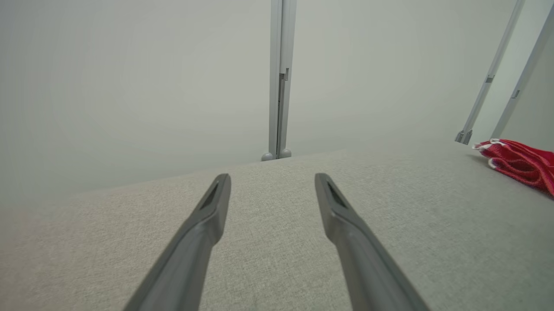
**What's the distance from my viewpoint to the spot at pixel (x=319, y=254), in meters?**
0.210m

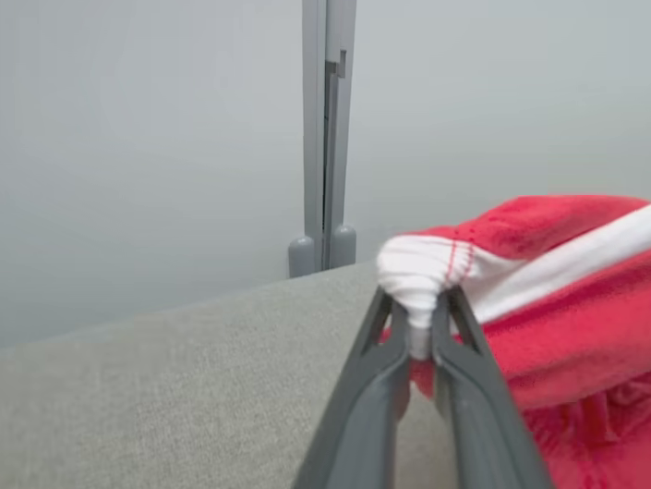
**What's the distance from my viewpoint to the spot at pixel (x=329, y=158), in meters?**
0.672m

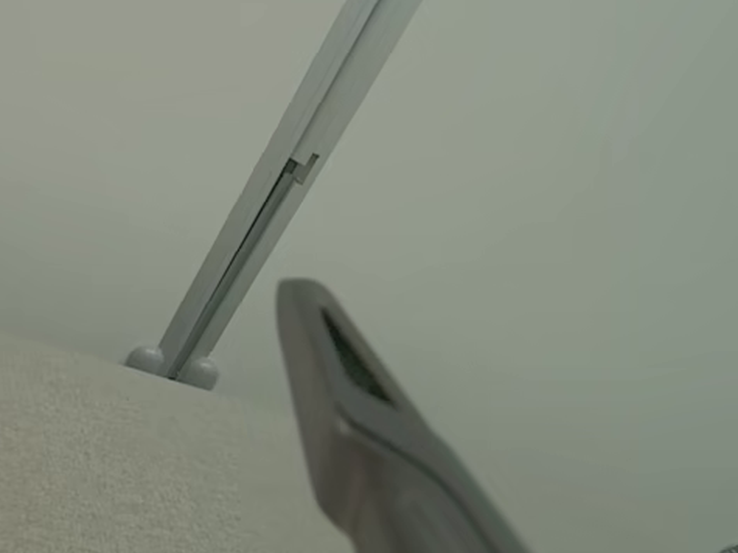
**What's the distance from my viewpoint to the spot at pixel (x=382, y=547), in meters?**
0.076m

